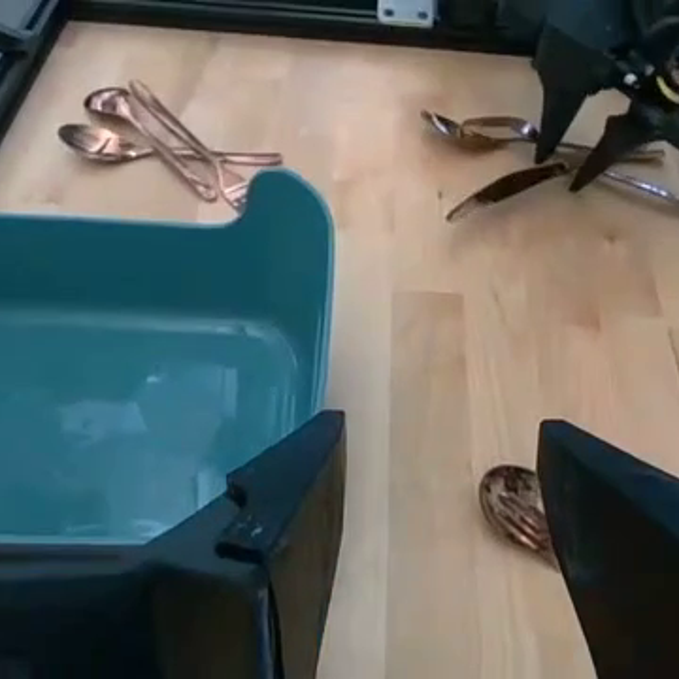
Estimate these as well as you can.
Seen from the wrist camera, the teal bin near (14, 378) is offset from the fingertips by 23.7 centimeters to the left.
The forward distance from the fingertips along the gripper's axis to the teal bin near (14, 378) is 23.1 centimeters.
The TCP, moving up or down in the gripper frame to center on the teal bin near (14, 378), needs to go 8.4 centimeters down.
